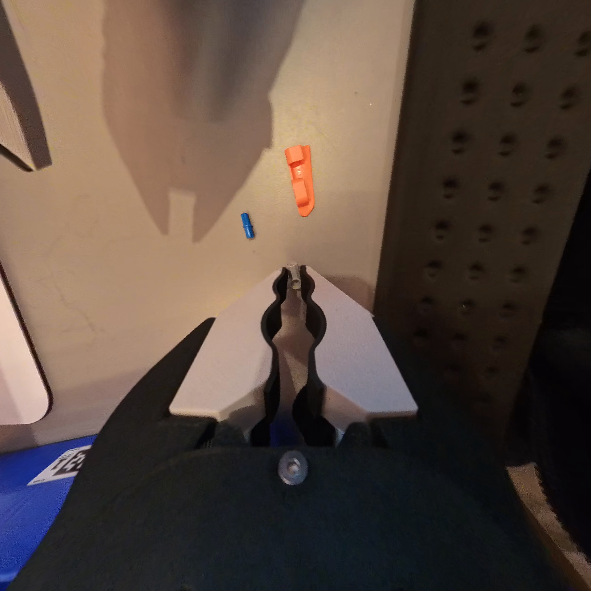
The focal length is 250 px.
How long would a straight line from the surface at (x=241, y=86) to the surface at (x=129, y=111) be in mm?
69mm or so.
Not the pixel distance, the real one: how far is the surface at (x=86, y=24) from the surface at (x=174, y=118) in mm?
They're about 63mm apart.
At what distance from the camera does the surface at (x=86, y=24) appear in mm?
The depth is 137mm.
